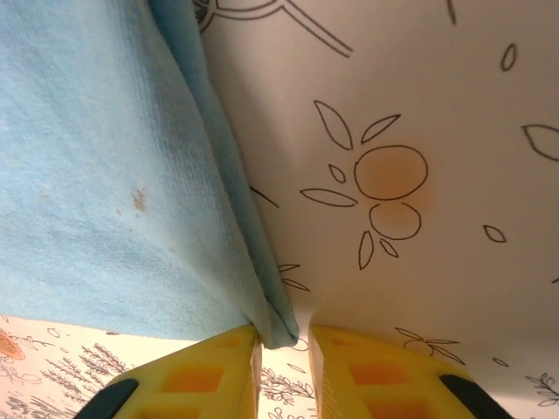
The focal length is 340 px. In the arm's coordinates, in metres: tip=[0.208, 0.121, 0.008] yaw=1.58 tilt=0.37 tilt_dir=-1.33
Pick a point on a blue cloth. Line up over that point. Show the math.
Blue cloth: pixel (133, 233)
Spot straight below the gripper: (286, 339)
Error right in the picture ≈ -0.039 m
Error up in the picture ≈ 0.029 m
Picture right, in the arm's axes = (cos(yaw), sin(yaw)) = (cos(1.58), sin(1.58)) = (-0.009, 1.000)
Picture up, in the arm's axes = (-sin(yaw), cos(yaw)) = (-1.000, -0.009)
Move = error right * picture right + error up * picture up = -0.039 * (-0.009, 1.000) + 0.029 * (-1.000, -0.009) = (-0.029, -0.039) m
Target = tip + move = (0.208, 0.121) + (-0.029, -0.039) = (0.179, 0.082) m
Length of the move = sqrt((-0.029)^2 + (-0.039)^2) = 0.049 m
Lined up to begin with (within 0.02 m)? 0.049 >= 0.02, so no
